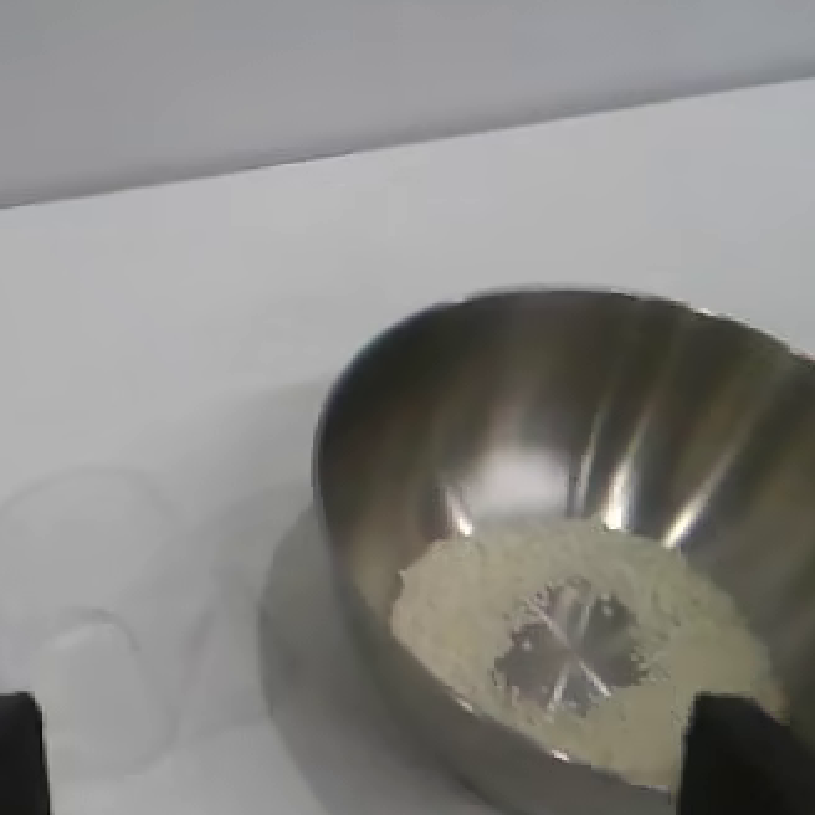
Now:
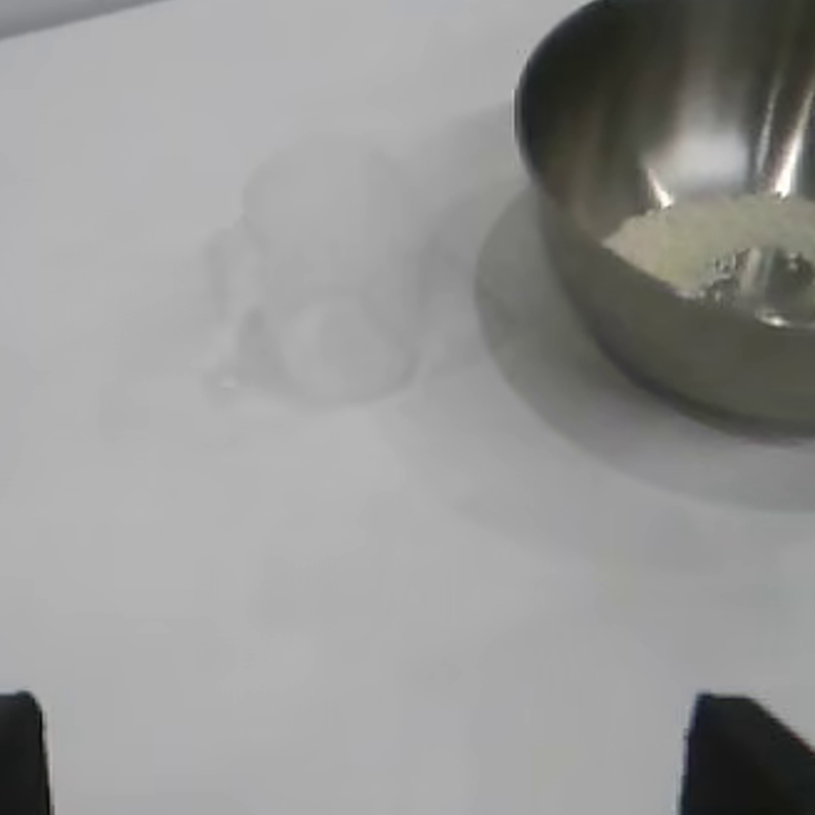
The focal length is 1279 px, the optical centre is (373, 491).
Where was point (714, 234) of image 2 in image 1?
[524, 566]
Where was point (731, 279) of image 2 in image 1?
[542, 623]
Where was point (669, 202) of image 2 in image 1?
[473, 530]
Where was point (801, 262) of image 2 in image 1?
[615, 606]
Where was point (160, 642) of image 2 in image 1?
out of view
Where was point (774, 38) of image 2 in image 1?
[598, 366]
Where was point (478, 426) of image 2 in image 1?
[243, 811]
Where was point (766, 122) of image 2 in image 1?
[589, 449]
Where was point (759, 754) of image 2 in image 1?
on the gripper
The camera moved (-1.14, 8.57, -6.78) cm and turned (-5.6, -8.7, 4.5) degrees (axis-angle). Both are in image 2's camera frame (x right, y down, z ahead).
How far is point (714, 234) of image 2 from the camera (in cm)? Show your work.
Same point in image 1: (524, 566)
Lens distortion: small
Corrected for the turn = (524, 566) rotated by (5.6, 8.7, -4.5) degrees = (727, 421)
Shift in y = 421 - 234 = 187 px
Pixels from centre = 421 - 491 = -70 px
Depth = (focal length * move down - pixels from centre * move ahead) / shift = (1279 * 8.57 - (-70) * (-6.78)) / 187 = (10961.03 - 474.6) / 187 = 10486.43 / 187 = 56.1 cm
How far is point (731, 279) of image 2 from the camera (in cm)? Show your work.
Same point in image 1: (542, 623)
Lens distortion: small
Corrected for the turn = (542, 623) rotated by (5.6, 8.7, -4.5) degrees = (749, 478)
Shift in y = 478 - 279 = 199 px
Pixels from centre = 478 - 491 = -13 px
Depth = (focal length * move down - pixels from centre * move ahead) / shift = (1279 * 8.57 - (-13) * (-6.78)) / 199 = (10961.03 - 88.14) / 199 = 10872.89 / 199 = 54.6 cm
